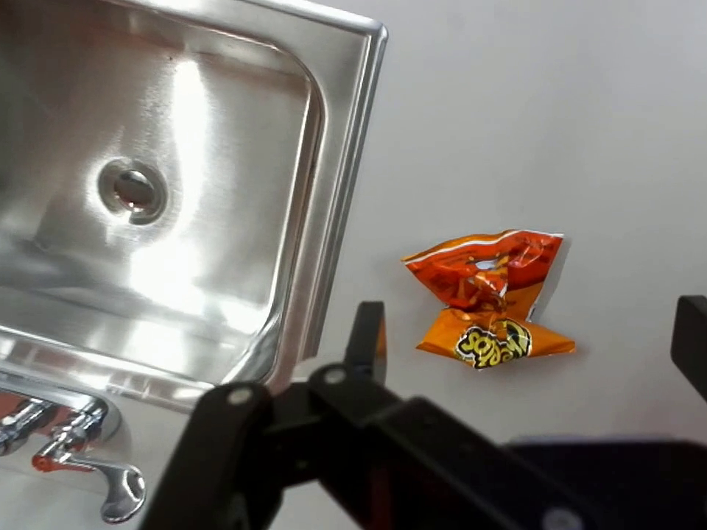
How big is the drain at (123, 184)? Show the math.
Real size ≈ 7.2 cm
Edges: (100, 172), (163, 206)
Size in pixels = √((163 - 100)² + (206 - 172)²) = 72 px
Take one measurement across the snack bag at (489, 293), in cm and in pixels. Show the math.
Real size ≈ 9.2 cm
Edges: (479, 234), (502, 362)
Size in pixels = √((502 - 479)² + (362 - 234)²) = 130 px
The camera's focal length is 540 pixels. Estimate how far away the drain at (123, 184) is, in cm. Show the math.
Distance from the camera = focal length × real size / size in pixels = 540 × 7.2 / 72 = 54.0 cm
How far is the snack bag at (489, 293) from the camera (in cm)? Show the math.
Distance from the camera = focal length × real size / size in pixels = 540 × 9.2 / 130 = 38.2 cm
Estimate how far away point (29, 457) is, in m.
0.523
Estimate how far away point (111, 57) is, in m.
0.502
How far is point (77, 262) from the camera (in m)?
0.565
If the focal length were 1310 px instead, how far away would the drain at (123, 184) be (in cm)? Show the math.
Distance from the camera = focal length × real size / size in pixels = 1310 × 7.2 / 72 = 131.0 cm
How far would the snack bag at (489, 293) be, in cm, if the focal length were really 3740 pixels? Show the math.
Distance from the camera = focal length × real size / size in pixels = 3740 × 9.2 / 130 = 264.7 cm
